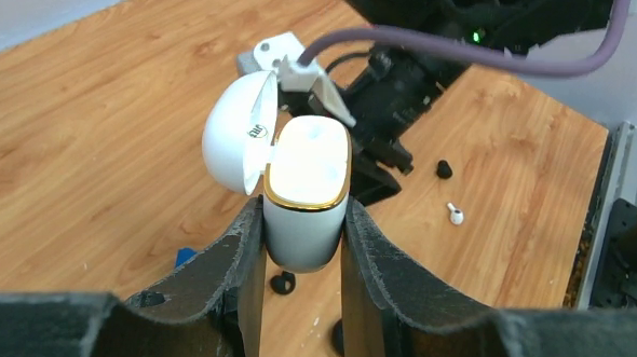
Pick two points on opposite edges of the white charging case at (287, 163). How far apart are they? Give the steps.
Real span ≈ 4.9 cm
Opposite edges: (230, 85), (340, 235)
Apparent span = sqrt((340 - 230)^2 + (235 - 85)^2) = 186 px
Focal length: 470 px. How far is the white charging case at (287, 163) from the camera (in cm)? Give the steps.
Depth = focal length * real span / apparent span = 470 * 4.9 / 186 = 12.4 cm
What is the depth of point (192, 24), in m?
0.69
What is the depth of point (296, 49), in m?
0.30
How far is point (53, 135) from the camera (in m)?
0.51
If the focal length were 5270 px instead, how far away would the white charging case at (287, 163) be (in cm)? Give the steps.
Depth = focal length * real span / apparent span = 5270 * 4.9 / 186 = 138.8 cm
